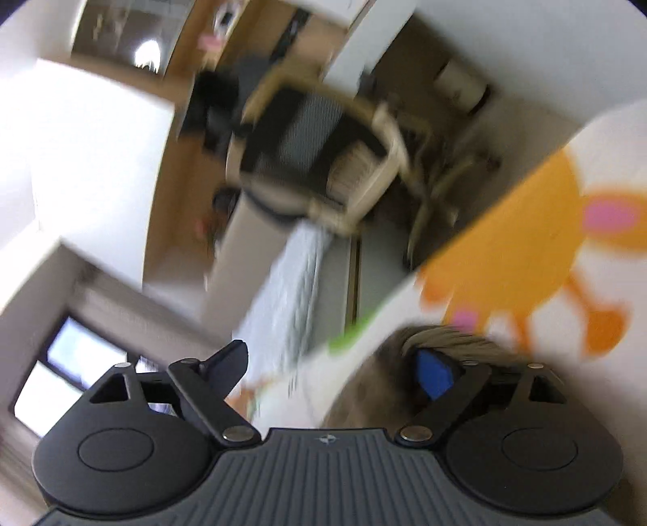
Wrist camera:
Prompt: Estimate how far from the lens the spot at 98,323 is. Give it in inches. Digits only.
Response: 101.6

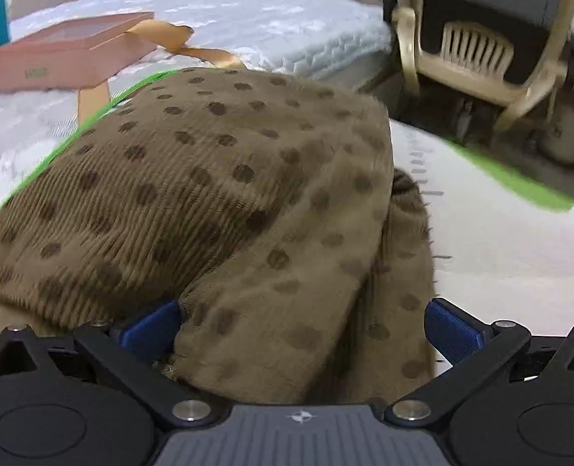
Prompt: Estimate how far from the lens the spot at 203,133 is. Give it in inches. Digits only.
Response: 6.4

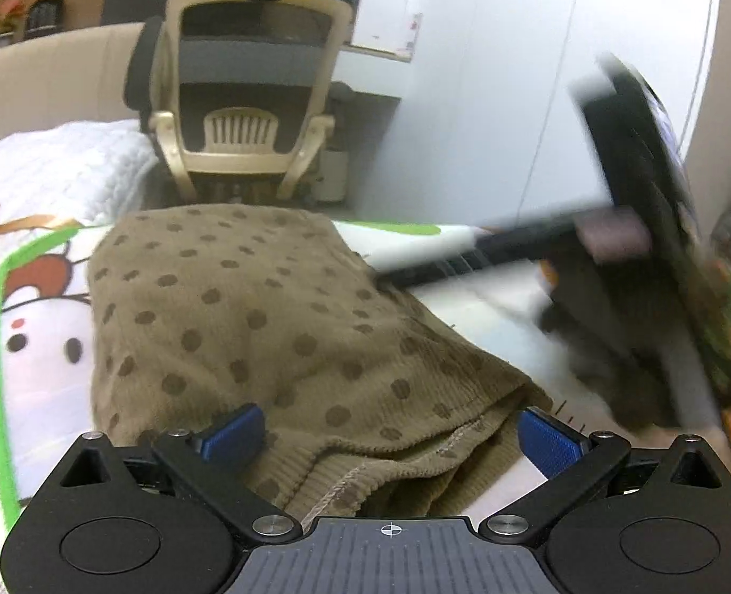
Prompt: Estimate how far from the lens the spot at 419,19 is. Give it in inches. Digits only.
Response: 52.2

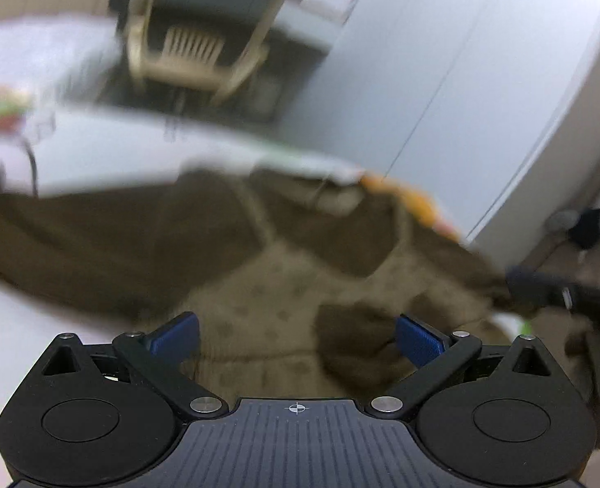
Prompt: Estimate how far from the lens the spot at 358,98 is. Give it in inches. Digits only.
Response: 45.1

